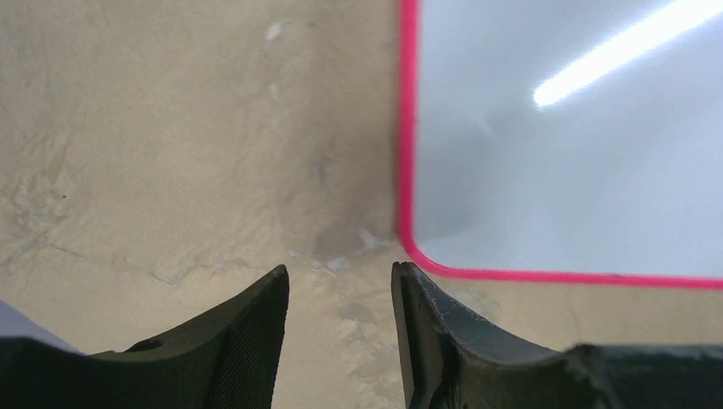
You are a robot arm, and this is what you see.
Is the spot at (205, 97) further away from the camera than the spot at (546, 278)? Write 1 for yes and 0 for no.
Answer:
0
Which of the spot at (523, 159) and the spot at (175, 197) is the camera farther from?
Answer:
The spot at (175, 197)
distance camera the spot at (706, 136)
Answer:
Roughly 12 centimetres
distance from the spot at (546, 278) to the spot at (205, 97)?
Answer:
Roughly 15 centimetres
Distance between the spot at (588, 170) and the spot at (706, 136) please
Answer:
Roughly 3 centimetres
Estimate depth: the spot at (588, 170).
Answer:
Roughly 13 centimetres
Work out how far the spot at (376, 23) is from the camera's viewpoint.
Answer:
Roughly 11 centimetres
